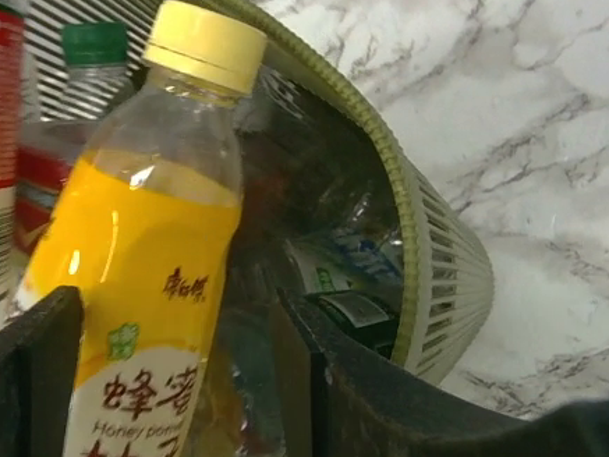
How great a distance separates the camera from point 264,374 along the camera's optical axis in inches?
8.57

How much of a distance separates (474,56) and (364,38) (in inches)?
3.35

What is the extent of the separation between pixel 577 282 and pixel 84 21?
337mm

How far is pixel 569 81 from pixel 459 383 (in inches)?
8.46

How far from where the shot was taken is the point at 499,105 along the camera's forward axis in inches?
17.52

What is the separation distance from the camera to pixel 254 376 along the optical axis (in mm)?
216

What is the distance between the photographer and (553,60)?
434 millimetres

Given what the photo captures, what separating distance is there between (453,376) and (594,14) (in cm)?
25.7

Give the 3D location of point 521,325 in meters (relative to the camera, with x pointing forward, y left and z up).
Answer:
(0.427, -0.140, -0.064)

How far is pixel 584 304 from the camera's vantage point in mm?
414

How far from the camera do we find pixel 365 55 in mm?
487

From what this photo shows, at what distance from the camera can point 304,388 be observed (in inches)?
4.13

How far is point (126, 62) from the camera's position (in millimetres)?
268

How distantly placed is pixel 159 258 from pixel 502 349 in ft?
1.100

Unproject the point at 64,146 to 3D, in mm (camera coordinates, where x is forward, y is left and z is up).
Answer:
(196, 82, 28)

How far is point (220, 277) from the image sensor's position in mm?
167

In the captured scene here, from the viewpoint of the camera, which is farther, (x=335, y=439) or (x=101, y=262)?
(x=101, y=262)

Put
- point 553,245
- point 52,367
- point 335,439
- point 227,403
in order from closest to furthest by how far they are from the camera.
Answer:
point 335,439 < point 52,367 < point 227,403 < point 553,245

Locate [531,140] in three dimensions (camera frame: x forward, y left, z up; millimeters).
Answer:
(435, -149, 60)

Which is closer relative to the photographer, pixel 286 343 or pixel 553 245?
pixel 286 343

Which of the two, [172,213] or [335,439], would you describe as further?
[172,213]

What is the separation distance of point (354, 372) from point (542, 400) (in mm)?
367

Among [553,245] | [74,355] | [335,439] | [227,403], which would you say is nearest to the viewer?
[335,439]
